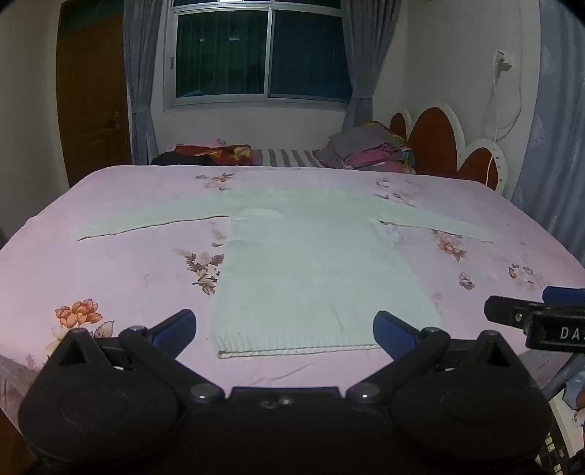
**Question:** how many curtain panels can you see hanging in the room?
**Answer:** there are three curtain panels.

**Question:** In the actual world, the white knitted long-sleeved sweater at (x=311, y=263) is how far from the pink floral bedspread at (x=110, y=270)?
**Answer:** 376 mm

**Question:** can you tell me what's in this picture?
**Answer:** a pale long-sleeved top is laid out flat on a bed with a pink floral cover, with black gripper parts in front and a window with curtains behind.

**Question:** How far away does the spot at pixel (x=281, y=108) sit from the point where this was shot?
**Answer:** 2096 mm

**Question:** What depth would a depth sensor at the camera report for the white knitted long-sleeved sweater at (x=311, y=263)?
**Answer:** 500 mm

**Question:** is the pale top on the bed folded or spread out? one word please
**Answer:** spread

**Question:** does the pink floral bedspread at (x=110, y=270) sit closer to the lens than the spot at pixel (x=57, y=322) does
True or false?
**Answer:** False

